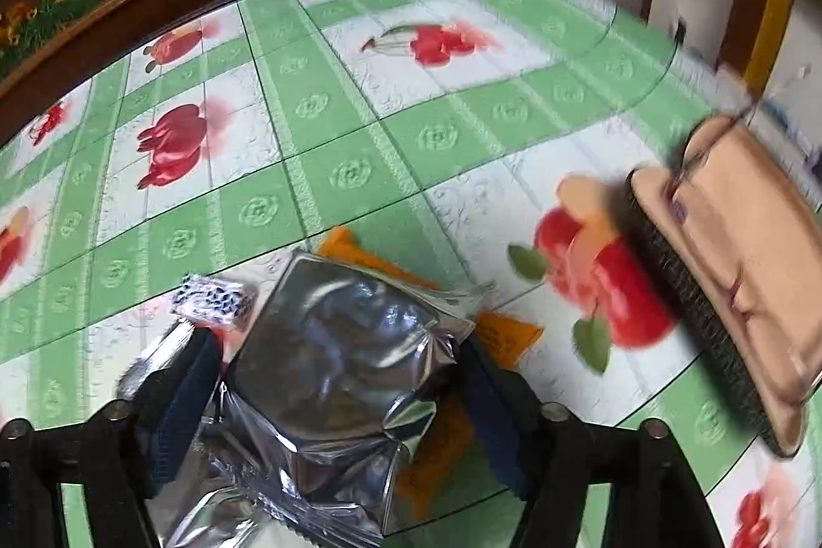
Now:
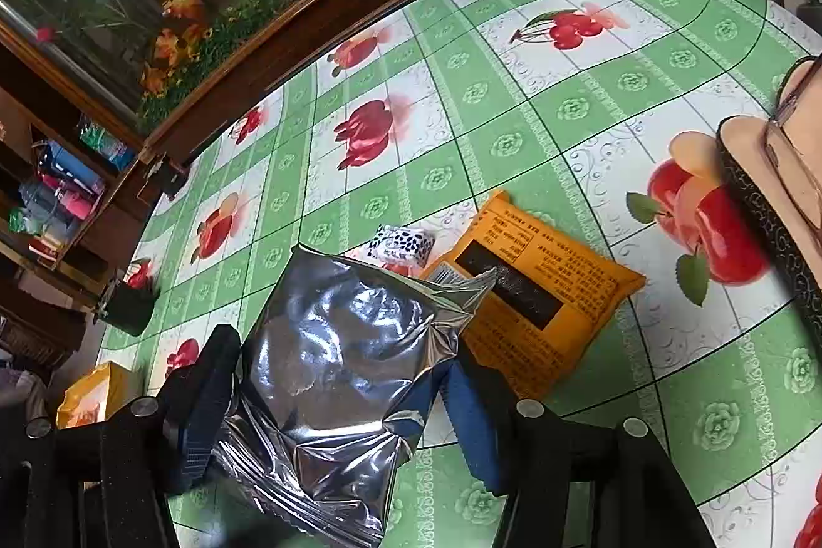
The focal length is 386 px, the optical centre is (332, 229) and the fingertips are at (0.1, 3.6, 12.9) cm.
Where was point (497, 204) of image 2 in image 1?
[341, 249]
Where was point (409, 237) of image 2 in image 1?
[225, 295]
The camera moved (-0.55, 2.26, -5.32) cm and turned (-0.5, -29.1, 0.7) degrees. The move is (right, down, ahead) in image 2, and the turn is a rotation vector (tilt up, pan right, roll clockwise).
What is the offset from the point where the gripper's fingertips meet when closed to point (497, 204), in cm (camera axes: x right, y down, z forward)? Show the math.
In image 1: (341, 249)
Lens distortion: too large to triangulate
Depth by eye ≈ 18.4 cm
Right of the camera ≈ 8.4 cm
Down from the camera ≈ -1.3 cm
From the fingertips = (right, down, depth) − fingertips = (8.4, -1.3, 18.4) − (0.1, 3.6, 12.9) = (8.3, -4.9, 5.5) cm
Between the fingers? no
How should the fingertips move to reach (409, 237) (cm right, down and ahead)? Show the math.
In image 1: (225, 295)
Lens distortion: small
With the camera's turn undone = (225, 295) rotated by (0.5, 29.1, -0.7) degrees = (426, 291)
Shift in y = 291 − 237 = 54 px
Pixels from centre = 291 − 229 = 62 px
Depth = (focal length × move down − pixels from centre × move ahead) / shift = (386 × 2.26 − 62 × (-5.32)) / 54 = (872.36 − (-329.84)) / 54 = 1202.2 / 54 = 22.3 cm
Right of the camera = (x − centre x) × depth / focal length = (409 − 332) × 22.3 / 386 = 4.4 cm
Down from the camera = (y − centre y) × depth / focal length = (237 − 229) × 22.3 / 386 = 0.5 cm
From the fingertips = (right, down, depth) − fingertips = (4.4, 0.5, 22.3) − (0.1, 3.6, 12.9) = (4.3, -3.1, 9.4) cm
Between the fingers? no
